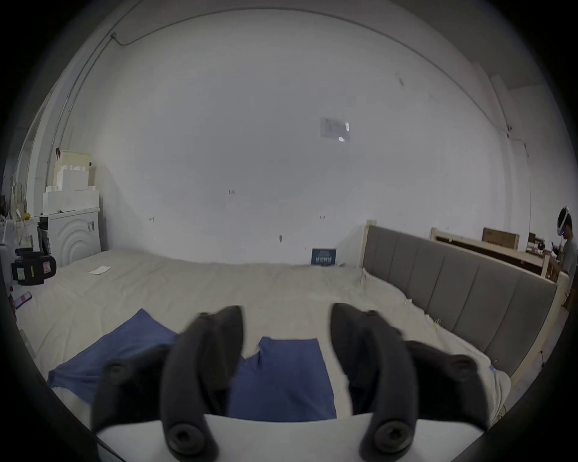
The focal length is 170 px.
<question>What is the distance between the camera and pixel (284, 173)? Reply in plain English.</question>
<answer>Depth: 1.061 meters.</answer>
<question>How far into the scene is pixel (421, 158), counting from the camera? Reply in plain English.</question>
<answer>That's 1.137 meters.</answer>
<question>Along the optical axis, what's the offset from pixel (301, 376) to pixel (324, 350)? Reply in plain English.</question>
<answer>It's 0.092 meters farther away.</answer>
